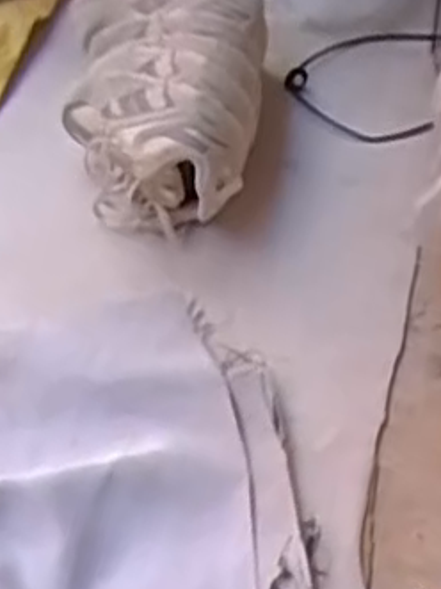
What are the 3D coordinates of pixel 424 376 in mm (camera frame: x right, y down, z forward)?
(193, 78, 1006)

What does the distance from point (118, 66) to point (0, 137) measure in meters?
0.176

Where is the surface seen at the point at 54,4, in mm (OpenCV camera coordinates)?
(-207, -358, 1387)

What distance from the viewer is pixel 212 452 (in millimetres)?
928

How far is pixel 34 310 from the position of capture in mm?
1052

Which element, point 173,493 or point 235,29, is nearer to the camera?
point 173,493

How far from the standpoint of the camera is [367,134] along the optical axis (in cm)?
125.5

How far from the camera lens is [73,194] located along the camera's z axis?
45.65 inches

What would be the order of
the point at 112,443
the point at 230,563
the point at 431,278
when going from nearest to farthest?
the point at 230,563 < the point at 112,443 < the point at 431,278

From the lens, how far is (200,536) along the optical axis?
2.850 ft

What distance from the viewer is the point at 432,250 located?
1039 millimetres

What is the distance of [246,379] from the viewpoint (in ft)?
3.168

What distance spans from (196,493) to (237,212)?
0.358 meters

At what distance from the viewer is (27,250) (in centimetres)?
112.0

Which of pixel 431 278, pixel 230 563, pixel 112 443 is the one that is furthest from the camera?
pixel 431 278

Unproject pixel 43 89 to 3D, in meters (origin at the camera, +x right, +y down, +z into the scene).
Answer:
(-0.201, -0.231, 1.256)

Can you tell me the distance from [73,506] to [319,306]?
0.332 meters

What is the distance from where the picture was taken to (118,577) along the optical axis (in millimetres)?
853

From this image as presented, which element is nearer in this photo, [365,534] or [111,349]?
[365,534]

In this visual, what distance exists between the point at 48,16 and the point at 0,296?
0.462 metres

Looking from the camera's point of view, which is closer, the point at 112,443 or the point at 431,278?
the point at 112,443

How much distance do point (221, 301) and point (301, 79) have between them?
37.2 centimetres

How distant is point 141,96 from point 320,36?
0.366 m
